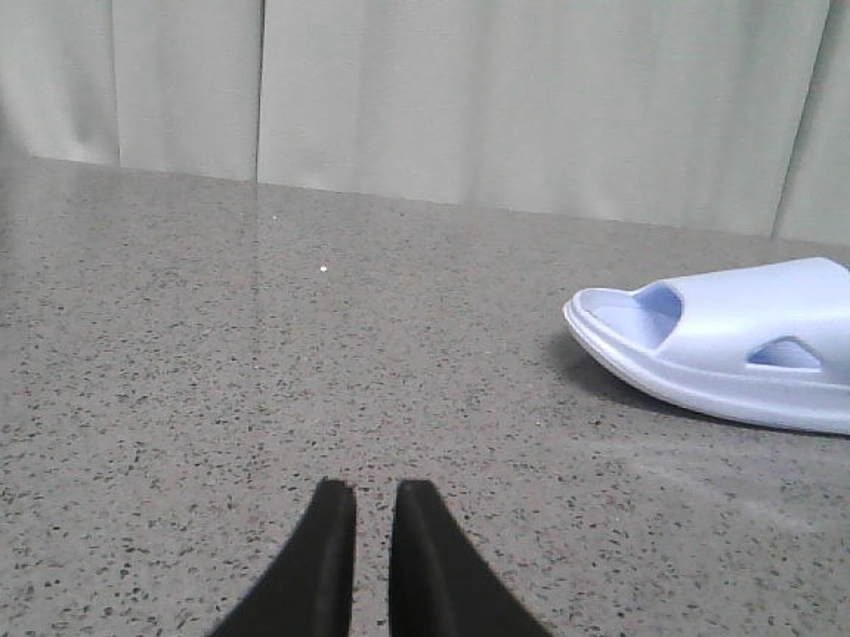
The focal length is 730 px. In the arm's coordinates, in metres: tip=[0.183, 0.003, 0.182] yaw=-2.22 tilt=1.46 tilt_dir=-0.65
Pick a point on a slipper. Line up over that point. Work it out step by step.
Slipper: at (732, 346)
Where the gripper would land: below the picture
Gap right in the picture ≈ 0.158 m
Gap up in the picture ≈ 0.186 m
Picture right, in the arm's axes = (cos(yaw), sin(yaw)) = (cos(-2.22), sin(-2.22)) = (-0.605, -0.797)
Picture up, in the arm's axes = (-sin(yaw), cos(yaw)) = (0.797, -0.605)
Move = gap right * picture right + gap up * picture up = 0.158 * (-0.605, -0.797) + 0.186 * (0.797, -0.605) = (0.053, -0.238) m
New position = tip + move = (0.183, 0.003) + (0.053, -0.238) = (0.236, -0.235) m
Distance to move = sqrt(0.053^2 + (-0.238)^2) = 0.244 m
Already lined up (within 0.02 m)? 0.244 >= 0.02, so no
